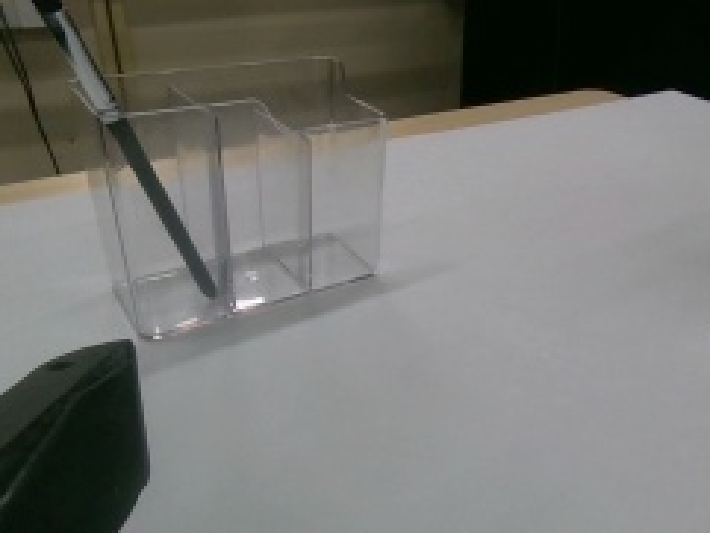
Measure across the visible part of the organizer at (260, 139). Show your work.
True span ~ 11.6 cm
Edge pixels: (223, 65), (261, 306)
Span in the image = sqrt((261 - 223)**2 + (306 - 65)**2) = 244 px
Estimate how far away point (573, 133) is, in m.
0.561
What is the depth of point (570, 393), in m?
0.270
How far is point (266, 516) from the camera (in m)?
0.211
